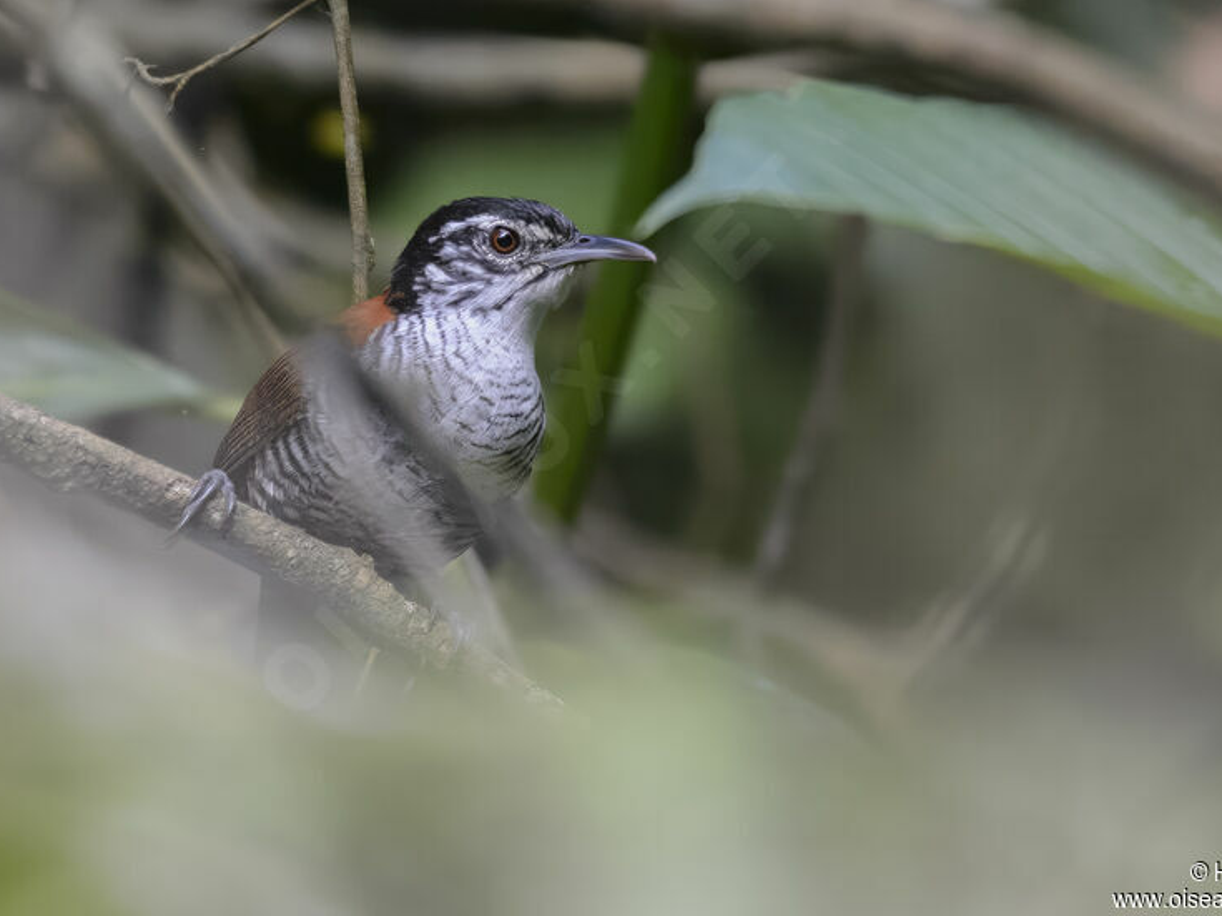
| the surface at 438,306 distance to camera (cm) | 37 |
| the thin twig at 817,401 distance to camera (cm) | 47 |
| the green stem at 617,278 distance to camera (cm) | 36 |
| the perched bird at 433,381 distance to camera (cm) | 34 |
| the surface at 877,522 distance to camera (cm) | 47 |
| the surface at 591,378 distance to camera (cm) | 36 |
